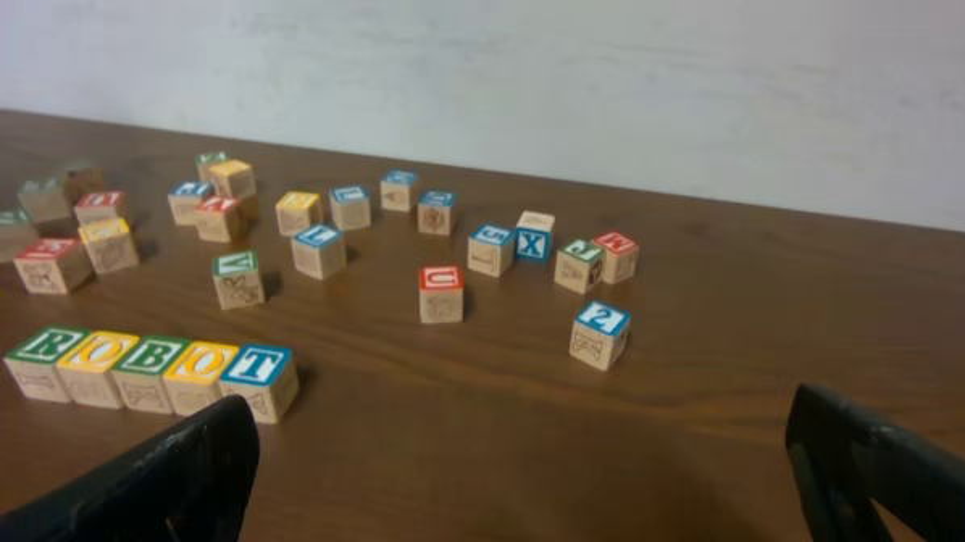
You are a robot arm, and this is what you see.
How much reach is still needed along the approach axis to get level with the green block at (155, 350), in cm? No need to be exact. approx. 17 cm
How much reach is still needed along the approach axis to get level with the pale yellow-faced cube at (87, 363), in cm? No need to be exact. approx. 16 cm
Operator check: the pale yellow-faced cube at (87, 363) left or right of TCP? left
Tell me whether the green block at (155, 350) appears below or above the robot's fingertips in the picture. above
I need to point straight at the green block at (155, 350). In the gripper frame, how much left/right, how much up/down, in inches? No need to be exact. left: 8 in, then down: 4 in
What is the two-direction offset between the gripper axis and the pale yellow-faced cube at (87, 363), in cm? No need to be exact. left: 24 cm, then down: 11 cm
